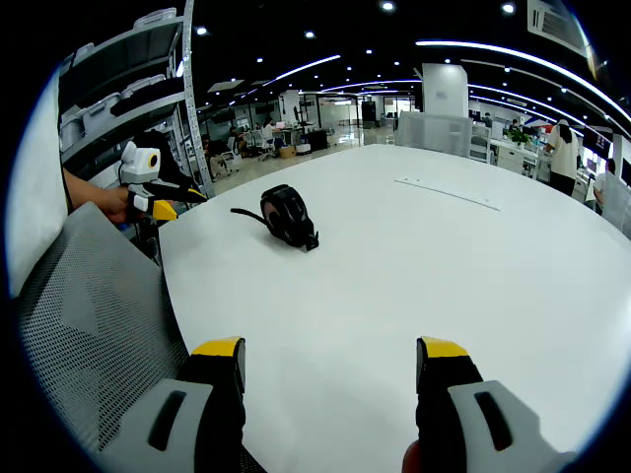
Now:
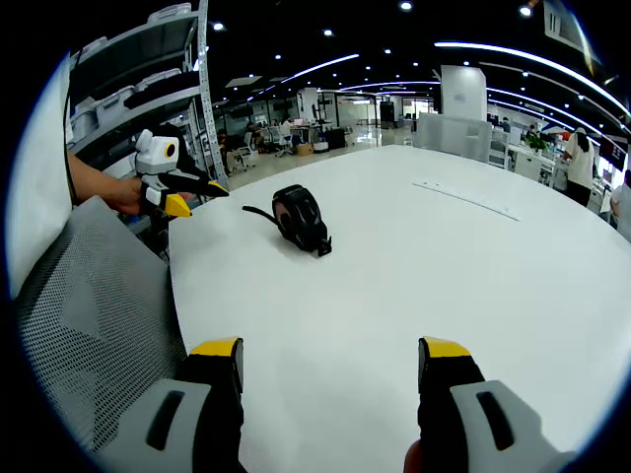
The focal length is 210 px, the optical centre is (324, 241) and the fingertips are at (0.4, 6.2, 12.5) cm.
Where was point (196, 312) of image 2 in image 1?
[191, 311]
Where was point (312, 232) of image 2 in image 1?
[299, 227]
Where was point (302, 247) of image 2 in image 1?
[290, 243]
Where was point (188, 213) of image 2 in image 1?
[176, 217]
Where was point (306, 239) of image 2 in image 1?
[294, 235]
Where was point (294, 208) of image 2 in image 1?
[282, 206]
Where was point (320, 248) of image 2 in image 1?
[308, 243]
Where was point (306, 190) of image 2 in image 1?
[292, 189]
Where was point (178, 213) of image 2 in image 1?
[167, 217]
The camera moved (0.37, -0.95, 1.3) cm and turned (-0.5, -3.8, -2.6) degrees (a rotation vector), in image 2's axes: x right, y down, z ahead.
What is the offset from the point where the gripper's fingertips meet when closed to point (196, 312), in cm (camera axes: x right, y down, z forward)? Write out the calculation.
In image 1: (191, 311)
Lens distortion: too large to triangulate
Depth by eye ≈ 22.3 cm
Right of the camera ≈ -16.4 cm
Down from the camera ≈ 9.2 cm
Offset = (right, down, depth) - fingertips = (-16.4, 9.2, 22.3) - (0.4, 6.2, 12.5) = (-16.8, 3.0, 9.8) cm
Would the fingertips close on that exact spot? no
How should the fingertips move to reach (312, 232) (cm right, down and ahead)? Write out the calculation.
In image 1: (299, 227)
Lens distortion: small
Corrected for the turn = (299, 227) rotated by (0.5, 3.8, 2.6) degrees = (314, 224)
Shift in y = 224 - 232 = -8 px, too small to triangulate
Depth by eye ≈ 29.0 cm
Right of the camera = (x - centre x) * depth / focal length = (312 - 324) * 29.0 / 210 = -1.7 cm
Down from the camera = (y - centre y) * depth / focal length = (232 - 241) * 29.0 / 210 = -1.2 cm
Offset = (right, down, depth) - fingertips = (-1.7, -1.2, 29.0) - (0.4, 6.2, 12.5) = (-2.1, -7.4, 16.5) cm
Would the fingertips close on that exact spot? no
